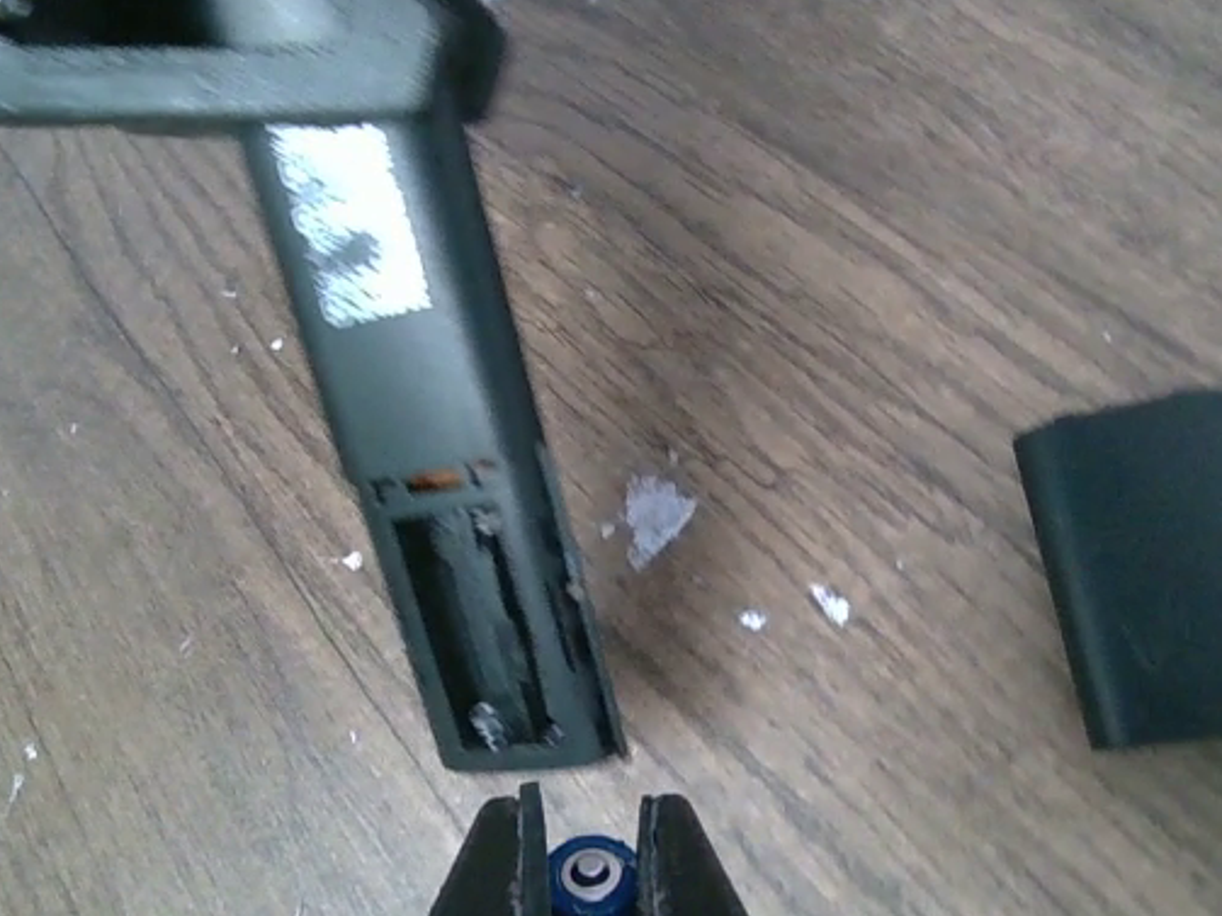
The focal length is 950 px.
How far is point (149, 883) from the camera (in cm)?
23.3
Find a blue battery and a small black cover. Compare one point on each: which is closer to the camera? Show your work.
Blue battery: pixel (589, 871), depth ≈ 9.3 cm
Small black cover: pixel (1184, 608), depth ≈ 16.3 cm
Depths: 9.3 < 16.3
Closer: blue battery
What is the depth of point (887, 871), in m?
0.178
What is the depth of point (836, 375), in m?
0.204
